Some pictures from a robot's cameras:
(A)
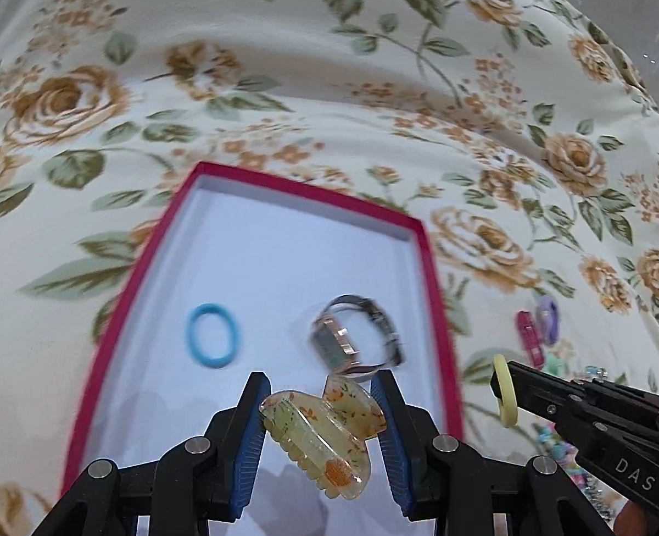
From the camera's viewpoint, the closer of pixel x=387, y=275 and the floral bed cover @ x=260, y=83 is pixel x=387, y=275.
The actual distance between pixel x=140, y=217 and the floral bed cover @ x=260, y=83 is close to 0.261 m.
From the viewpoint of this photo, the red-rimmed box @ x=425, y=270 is 0.280 m away.
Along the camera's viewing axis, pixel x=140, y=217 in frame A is 0.252 m out.
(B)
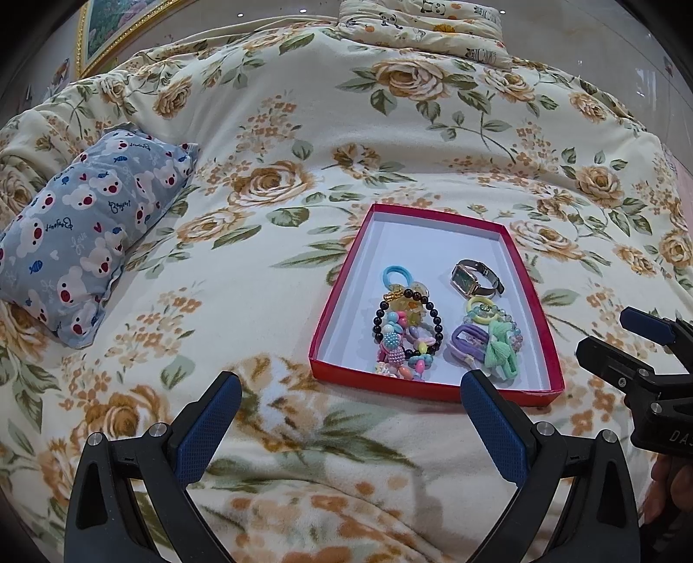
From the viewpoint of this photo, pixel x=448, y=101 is 0.451 m away.
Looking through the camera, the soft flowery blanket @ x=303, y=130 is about 0.484 m away.
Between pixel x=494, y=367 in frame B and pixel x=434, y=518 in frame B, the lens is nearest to pixel x=434, y=518 in frame B.
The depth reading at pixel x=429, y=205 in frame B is 0.446 m.
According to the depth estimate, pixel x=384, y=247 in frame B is 0.350 m from the camera.
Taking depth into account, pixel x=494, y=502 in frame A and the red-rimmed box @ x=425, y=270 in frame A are 0.230 m apart.
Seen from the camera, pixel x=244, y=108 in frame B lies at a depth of 0.464 m.
